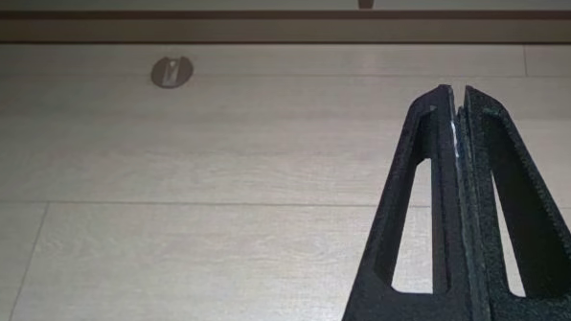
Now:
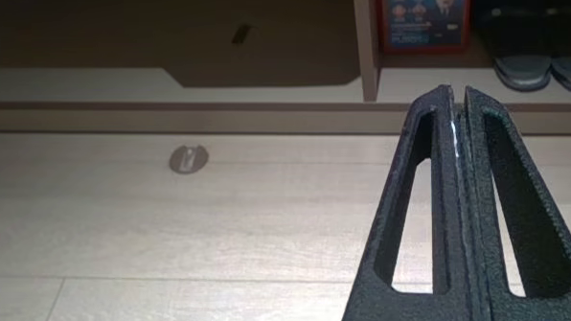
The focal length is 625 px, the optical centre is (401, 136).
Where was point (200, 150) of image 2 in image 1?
[184, 62]
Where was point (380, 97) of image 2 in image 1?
[377, 3]
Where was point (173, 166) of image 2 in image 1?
[156, 80]
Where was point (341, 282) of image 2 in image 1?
[337, 207]
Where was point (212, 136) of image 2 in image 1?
[196, 46]
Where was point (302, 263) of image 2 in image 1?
[296, 185]
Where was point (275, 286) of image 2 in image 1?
[269, 209]
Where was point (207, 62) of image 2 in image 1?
out of view
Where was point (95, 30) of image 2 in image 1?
out of view
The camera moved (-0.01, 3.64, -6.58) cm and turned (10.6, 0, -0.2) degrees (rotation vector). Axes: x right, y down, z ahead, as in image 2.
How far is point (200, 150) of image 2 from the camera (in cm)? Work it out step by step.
Same point in image 1: (184, 62)
Lens distortion: small
Corrected for the turn = (184, 62) rotated by (-10.6, 0, 0.2) degrees = (185, 177)
Parallax in y = 177 − 150 = 27 px
Pixels from centre = 177 − 136 = 41 px
Depth = (focal length × move down − pixels from centre × move ahead) ÷ parallax = (625 × 3.64 − 41 × (-6.58)) ÷ 27 = (2275 − (-269.78)) ÷ 27 = 2544.78 ÷ 27 = 94.3 cm
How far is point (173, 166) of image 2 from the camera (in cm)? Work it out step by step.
Same point in image 1: (156, 80)
Lens distortion: small
Corrected for the turn = (156, 80) rotated by (-10.6, 0, 0.2) degrees = (156, 195)
Parallax in y = 195 − 166 = 29 px
Pixels from centre = 195 − 136 = 59 px
Depth = (focal length × move down − pixels from centre × move ahead) ÷ parallax = (625 × 3.64 − 59 × (-6.58)) ÷ 29 = (2275 − (-388.22)) ÷ 29 = 2663.22 ÷ 29 = 91.8 cm
